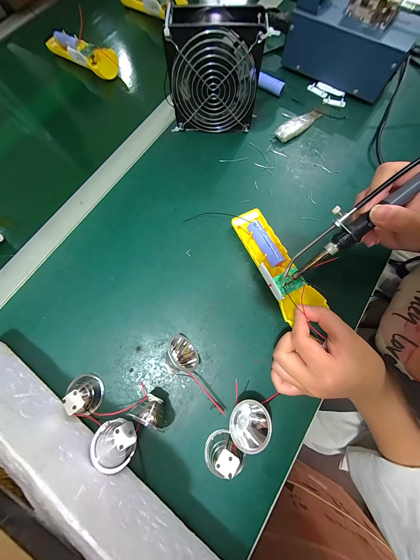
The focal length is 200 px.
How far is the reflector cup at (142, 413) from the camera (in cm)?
21.9
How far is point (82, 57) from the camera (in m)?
0.368
